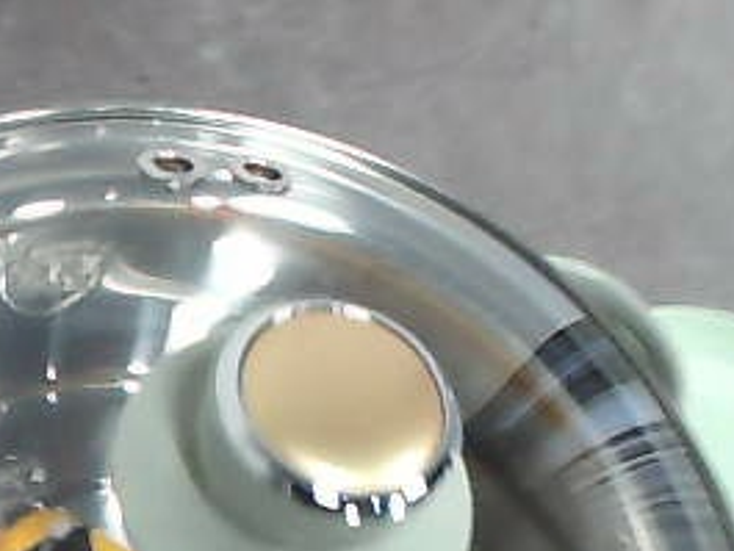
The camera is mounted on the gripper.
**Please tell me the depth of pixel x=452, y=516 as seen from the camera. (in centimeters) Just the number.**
24.0

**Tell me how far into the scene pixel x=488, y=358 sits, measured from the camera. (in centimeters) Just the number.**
34.2

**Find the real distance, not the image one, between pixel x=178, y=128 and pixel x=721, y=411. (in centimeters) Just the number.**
29.2

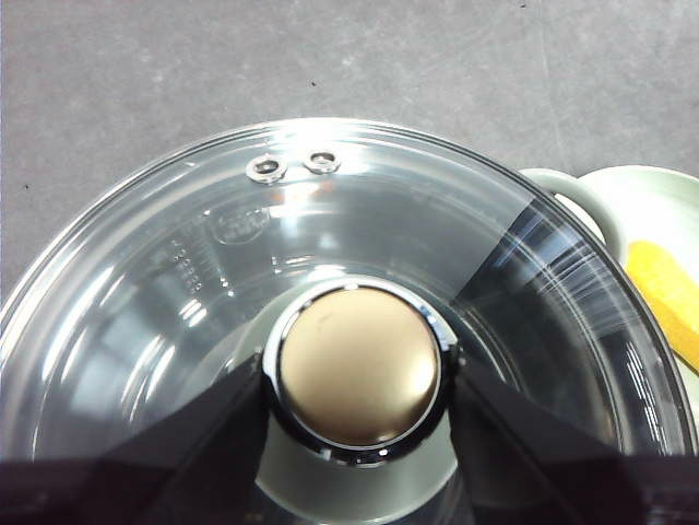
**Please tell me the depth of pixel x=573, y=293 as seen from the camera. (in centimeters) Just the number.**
19.2

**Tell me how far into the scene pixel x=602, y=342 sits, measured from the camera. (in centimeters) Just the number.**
18.5

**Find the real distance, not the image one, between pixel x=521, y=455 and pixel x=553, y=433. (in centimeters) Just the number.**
0.9

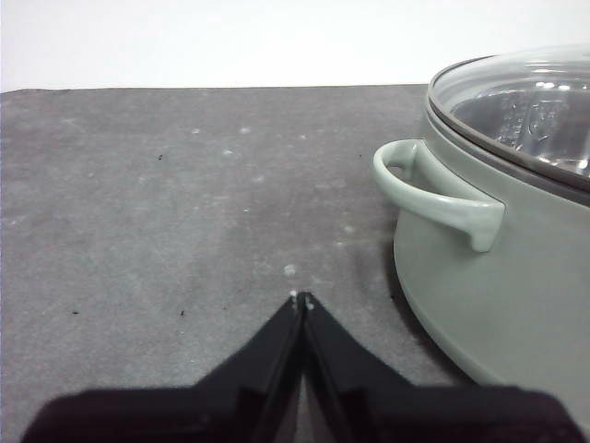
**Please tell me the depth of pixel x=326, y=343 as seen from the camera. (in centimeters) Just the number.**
9.6

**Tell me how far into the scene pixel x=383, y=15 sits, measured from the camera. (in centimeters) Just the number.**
69.6

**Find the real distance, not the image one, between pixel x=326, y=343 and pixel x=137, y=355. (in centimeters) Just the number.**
20.0

